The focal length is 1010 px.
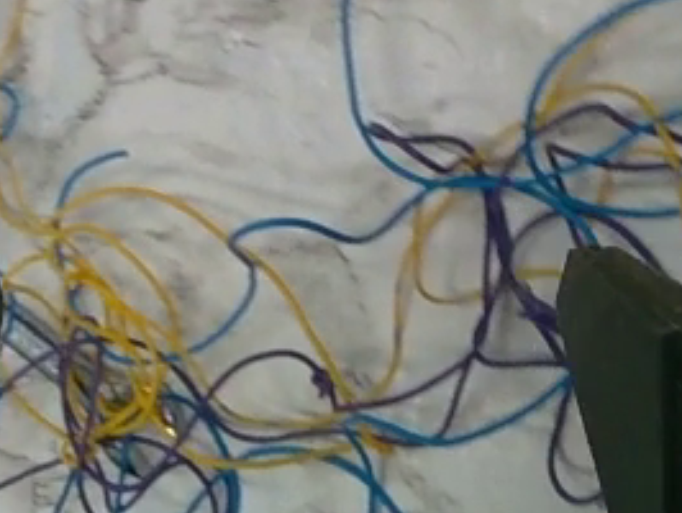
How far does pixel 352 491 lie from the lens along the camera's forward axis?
0.917ft

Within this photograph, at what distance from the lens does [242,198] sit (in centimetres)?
28.6

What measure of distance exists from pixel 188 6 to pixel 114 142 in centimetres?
4.8

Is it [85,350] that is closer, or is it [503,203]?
[503,203]

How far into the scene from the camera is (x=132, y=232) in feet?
1.00

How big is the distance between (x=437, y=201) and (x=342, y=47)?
4.9 cm

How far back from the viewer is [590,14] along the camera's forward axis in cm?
23.9

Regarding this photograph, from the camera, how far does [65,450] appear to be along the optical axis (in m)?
0.29

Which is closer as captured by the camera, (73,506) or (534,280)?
(534,280)

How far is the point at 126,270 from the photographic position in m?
0.31

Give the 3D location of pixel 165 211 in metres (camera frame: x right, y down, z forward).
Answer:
(-0.052, -0.014, 0.298)

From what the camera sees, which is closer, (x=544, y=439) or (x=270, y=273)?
(x=544, y=439)

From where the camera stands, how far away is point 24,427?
1.082 ft

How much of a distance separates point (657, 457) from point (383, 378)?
0.16 meters

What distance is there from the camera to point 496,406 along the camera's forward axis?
25.9cm

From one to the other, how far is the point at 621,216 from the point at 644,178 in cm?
1.1

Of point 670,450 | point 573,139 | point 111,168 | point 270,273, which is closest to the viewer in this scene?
point 670,450

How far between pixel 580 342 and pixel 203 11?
17.9 cm

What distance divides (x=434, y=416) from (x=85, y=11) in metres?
0.16

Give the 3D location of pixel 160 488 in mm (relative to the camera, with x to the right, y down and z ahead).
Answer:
(-54, 68, 308)

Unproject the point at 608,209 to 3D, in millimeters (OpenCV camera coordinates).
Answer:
(63, -12, 240)

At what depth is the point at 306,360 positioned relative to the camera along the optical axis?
280 mm

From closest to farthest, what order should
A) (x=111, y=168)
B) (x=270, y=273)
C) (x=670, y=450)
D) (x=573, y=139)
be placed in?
(x=670, y=450) < (x=573, y=139) < (x=270, y=273) < (x=111, y=168)
